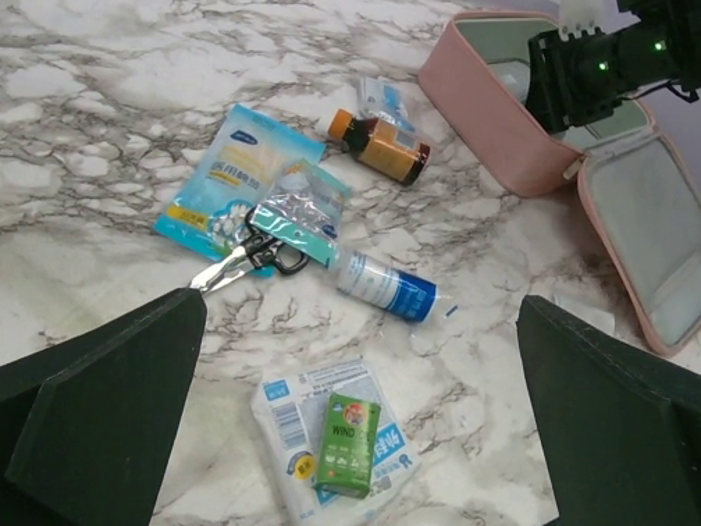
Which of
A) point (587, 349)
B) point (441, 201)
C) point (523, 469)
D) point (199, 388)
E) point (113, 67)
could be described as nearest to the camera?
point (587, 349)

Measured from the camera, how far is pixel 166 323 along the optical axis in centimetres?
12.6

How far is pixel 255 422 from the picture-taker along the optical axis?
0.359 m

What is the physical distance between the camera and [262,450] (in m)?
0.359

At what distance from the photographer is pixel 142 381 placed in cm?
11.4

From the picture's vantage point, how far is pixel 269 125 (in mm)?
517

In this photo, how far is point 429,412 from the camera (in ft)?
1.374

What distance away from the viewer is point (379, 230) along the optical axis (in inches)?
19.95

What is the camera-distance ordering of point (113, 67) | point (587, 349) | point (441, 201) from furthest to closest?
point (441, 201), point (113, 67), point (587, 349)

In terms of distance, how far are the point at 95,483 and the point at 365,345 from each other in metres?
0.340

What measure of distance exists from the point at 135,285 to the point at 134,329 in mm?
298

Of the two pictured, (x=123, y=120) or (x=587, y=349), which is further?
(x=123, y=120)

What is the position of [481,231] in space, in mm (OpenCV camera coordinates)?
(137, -33, 560)

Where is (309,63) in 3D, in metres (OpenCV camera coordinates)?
(-0.046, -0.227, 0.612)

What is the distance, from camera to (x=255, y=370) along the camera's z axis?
0.388 metres

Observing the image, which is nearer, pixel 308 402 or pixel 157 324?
pixel 157 324

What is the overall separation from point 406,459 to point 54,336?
9.52 inches

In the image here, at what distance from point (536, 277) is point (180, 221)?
0.348 m

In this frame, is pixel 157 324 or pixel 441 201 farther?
pixel 441 201

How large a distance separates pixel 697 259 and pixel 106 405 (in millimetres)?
673

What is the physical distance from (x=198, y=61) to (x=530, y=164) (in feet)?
1.205

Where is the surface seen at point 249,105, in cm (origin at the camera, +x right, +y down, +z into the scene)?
(-9.9, -15.6, 53.7)

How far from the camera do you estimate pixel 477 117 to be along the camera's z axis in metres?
0.619
